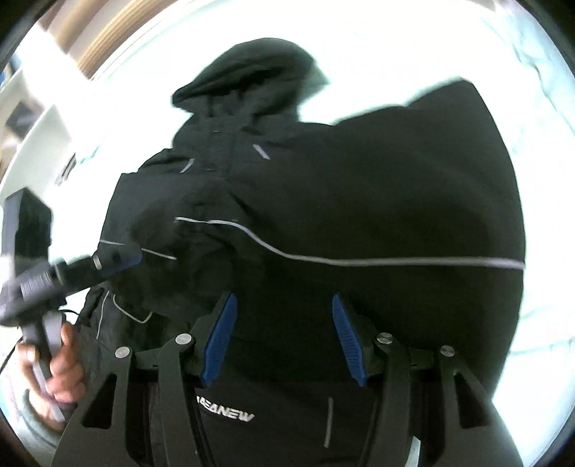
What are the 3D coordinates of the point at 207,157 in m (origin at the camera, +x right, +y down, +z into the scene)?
(-0.121, -0.129, 0.318)

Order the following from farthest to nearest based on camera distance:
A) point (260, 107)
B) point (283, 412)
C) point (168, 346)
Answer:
1. point (260, 107)
2. point (283, 412)
3. point (168, 346)

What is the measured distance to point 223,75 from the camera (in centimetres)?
32.1

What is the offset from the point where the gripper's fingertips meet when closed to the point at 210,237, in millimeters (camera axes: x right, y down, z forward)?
(-74, -38, 78)

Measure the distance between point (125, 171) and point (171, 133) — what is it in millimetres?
150

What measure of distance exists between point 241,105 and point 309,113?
0.419ft

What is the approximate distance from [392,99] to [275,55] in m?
0.198

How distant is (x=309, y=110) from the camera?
297 millimetres

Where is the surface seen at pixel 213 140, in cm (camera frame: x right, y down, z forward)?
(-11.7, -16.2, 32.3)

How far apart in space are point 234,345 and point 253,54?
1.430 ft

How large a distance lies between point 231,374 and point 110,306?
256mm

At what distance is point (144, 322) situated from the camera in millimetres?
243

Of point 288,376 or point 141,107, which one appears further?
point 141,107

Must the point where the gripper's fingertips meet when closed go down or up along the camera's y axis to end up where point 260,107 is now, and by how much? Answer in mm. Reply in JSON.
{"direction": "up", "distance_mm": 239}

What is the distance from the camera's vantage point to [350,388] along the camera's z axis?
0.154 metres

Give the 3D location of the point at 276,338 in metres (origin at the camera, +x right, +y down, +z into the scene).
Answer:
(-0.008, 0.091, 0.187)

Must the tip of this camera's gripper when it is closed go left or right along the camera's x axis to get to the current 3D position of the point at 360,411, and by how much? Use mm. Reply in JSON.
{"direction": "right", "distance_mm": 66}

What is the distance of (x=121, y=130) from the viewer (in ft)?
1.775

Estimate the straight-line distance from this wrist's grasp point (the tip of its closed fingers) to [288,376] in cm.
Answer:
9.9

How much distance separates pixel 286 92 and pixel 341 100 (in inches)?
3.45

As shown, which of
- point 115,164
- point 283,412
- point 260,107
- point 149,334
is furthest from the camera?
point 115,164

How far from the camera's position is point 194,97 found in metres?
0.356

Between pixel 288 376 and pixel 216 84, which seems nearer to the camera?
pixel 288 376

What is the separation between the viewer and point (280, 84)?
293mm

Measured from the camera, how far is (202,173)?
305 millimetres

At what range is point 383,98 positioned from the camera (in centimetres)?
26.3

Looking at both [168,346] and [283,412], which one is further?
[283,412]
